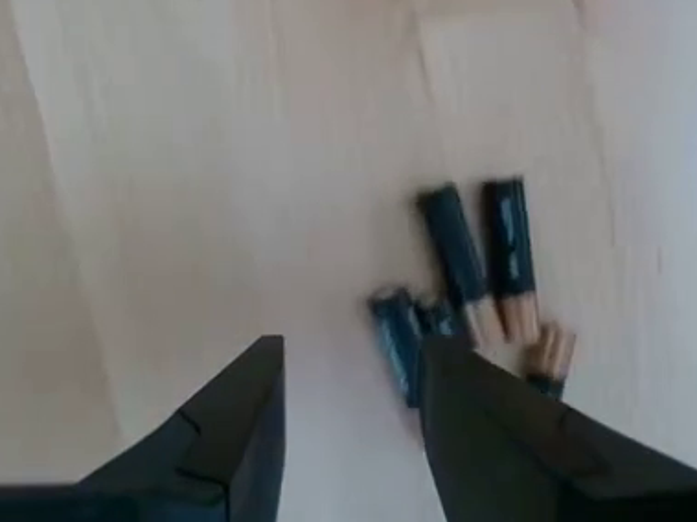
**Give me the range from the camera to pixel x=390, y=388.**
15.9 cm

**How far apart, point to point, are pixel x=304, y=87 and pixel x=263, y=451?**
9.5 cm

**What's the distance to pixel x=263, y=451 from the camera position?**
8.2 cm

